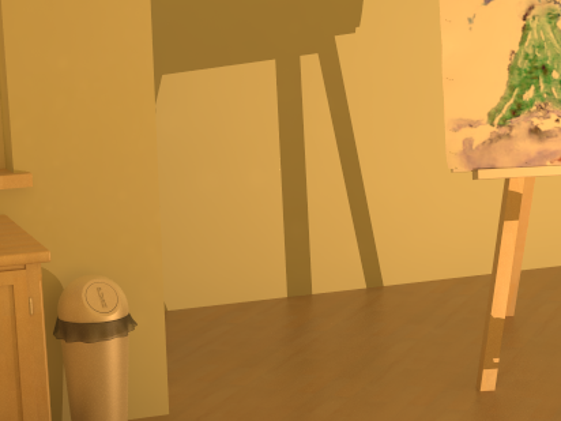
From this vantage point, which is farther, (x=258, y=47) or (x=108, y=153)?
(x=258, y=47)

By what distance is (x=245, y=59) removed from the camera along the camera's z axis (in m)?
5.37

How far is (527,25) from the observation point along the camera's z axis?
4.17 m

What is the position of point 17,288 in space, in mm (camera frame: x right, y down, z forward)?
(-664, 194, 2997)

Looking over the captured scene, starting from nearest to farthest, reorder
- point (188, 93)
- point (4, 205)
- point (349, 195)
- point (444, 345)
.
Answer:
point (4, 205), point (444, 345), point (188, 93), point (349, 195)

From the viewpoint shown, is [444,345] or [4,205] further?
[444,345]

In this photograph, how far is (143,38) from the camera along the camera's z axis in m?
3.75

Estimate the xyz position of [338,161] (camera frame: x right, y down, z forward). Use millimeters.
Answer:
(257, -219, 5607)

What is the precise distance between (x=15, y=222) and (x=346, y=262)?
232 cm

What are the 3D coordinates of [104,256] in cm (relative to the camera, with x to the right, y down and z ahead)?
(-56, 14, 379)

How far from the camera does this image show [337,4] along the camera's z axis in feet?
18.0

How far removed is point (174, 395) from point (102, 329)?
73 cm

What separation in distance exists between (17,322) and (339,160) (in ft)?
9.20

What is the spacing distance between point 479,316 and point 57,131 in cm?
222

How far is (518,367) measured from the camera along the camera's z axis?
14.5 feet

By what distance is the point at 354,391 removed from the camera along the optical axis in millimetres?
4169

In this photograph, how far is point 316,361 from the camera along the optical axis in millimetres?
4537

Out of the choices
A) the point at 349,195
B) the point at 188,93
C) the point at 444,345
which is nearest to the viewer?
the point at 444,345

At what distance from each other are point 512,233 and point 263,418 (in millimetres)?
1054

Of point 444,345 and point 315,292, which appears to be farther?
point 315,292

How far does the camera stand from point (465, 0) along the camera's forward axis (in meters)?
4.15

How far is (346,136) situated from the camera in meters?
5.60

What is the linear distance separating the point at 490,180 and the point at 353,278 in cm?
82
